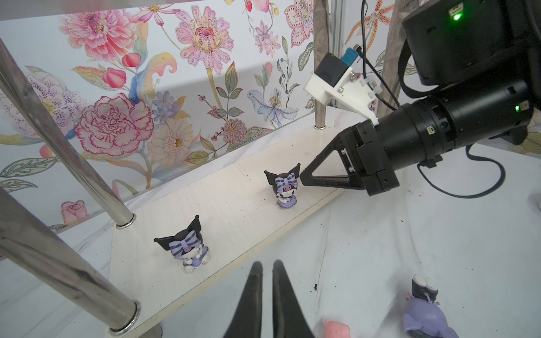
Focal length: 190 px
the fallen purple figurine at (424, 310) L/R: right
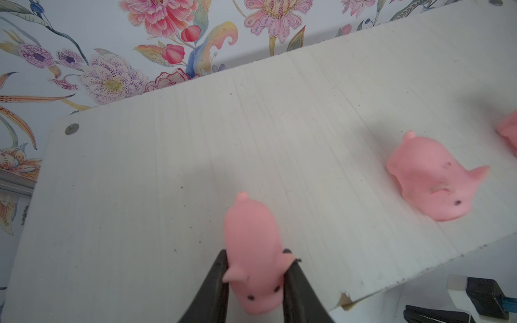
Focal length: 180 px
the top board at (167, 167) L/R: left
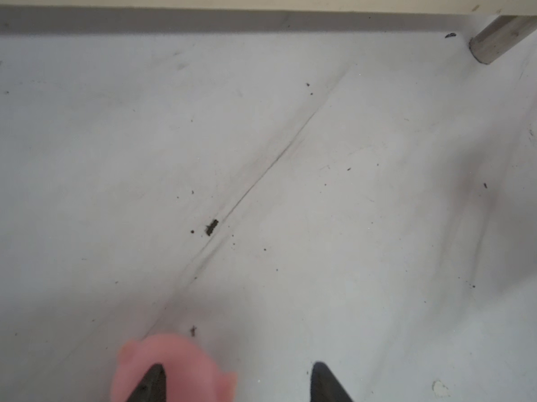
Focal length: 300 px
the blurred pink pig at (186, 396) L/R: left
